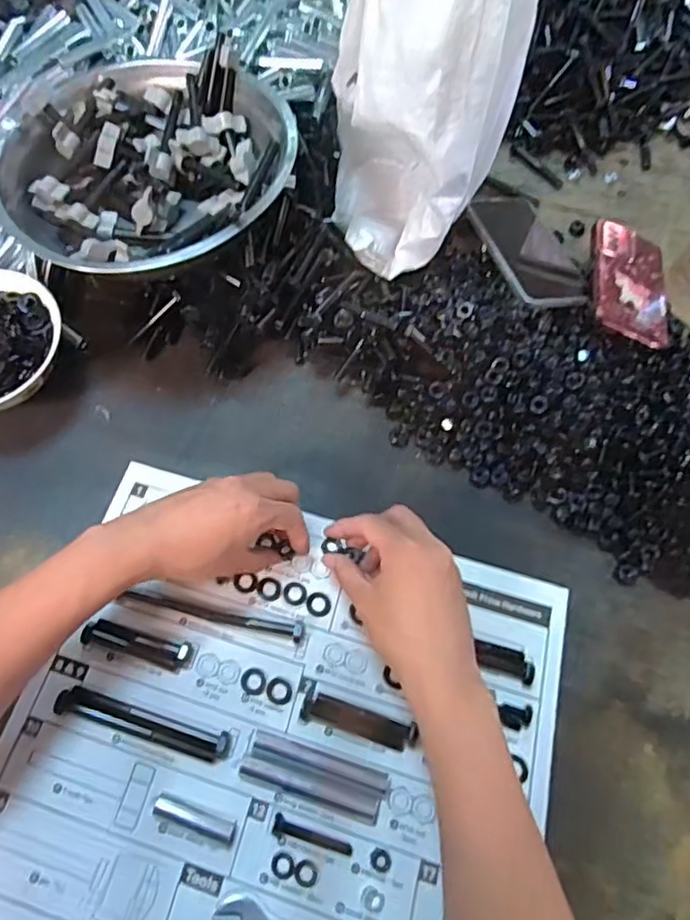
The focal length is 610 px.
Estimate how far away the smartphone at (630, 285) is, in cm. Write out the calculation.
Edges: (630, 228), (630, 340)
Real size across the line of sight ≈ 11.1 cm
Size in pixels = 340 - 228 = 112 px
Distance = focal length * real size / size in pixels = 610 * 11.1 / 112 = 60.5 cm
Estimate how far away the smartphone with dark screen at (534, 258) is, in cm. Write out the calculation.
Edges: (484, 198), (570, 306)
Real size across the line of sight ≈ 14.3 cm
Size in pixels = sqrt((570 - 484)^2 + (306 - 198)^2) = 138 px
Distance = focal length * real size / size in pixels = 610 * 14.3 / 138 = 63.2 cm
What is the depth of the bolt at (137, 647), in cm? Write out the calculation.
Edges: (82, 629), (191, 659)
Real size across the line of sight ≈ 8.5 cm
Size in pixels = sqrt((191 - 82)^2 + (659 - 629)^2) = 113 px
Distance = focal length * real size / size in pixels = 610 * 8.5 / 113 = 45.9 cm
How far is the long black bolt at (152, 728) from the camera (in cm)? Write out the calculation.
Edges: (57, 696), (229, 751)
Real size across the line of sight ≈ 12.9 cm
Size in pixels = sqrt((229 - 57)^2 + (751 - 696)^2) = 181 px
Distance = focal length * real size / size in pixels = 610 * 12.9 / 181 = 43.5 cm
